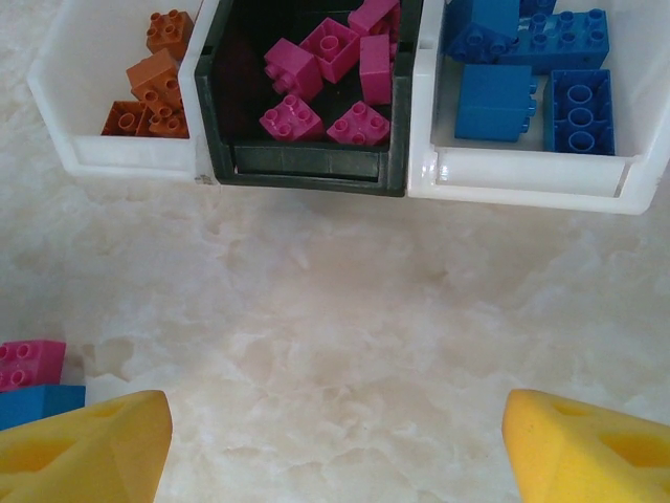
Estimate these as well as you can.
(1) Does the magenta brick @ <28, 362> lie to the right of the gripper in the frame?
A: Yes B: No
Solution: B: No
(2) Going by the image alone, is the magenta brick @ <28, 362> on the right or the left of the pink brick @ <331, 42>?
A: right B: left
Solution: B: left
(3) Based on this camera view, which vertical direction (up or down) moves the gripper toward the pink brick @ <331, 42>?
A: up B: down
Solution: A: up
